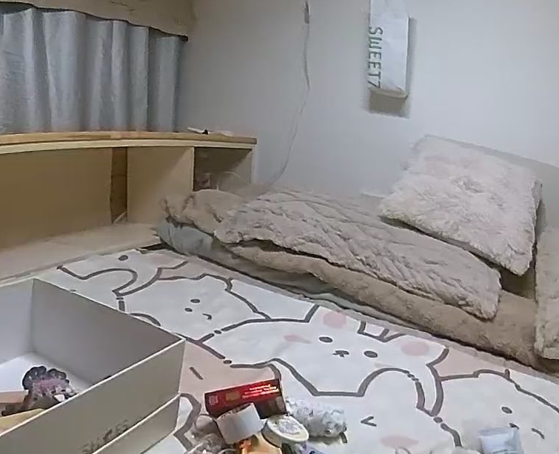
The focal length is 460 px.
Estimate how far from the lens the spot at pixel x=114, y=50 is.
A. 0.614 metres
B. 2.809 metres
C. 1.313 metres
C. 1.313 metres

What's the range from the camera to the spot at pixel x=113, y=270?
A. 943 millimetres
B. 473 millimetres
A. 943 millimetres

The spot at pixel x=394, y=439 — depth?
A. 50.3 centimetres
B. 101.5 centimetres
A. 50.3 centimetres

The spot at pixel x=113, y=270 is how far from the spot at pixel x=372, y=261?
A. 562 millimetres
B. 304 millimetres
A. 562 millimetres

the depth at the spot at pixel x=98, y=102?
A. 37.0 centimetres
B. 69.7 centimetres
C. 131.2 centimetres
C. 131.2 centimetres

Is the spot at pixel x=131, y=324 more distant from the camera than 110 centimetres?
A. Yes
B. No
B. No

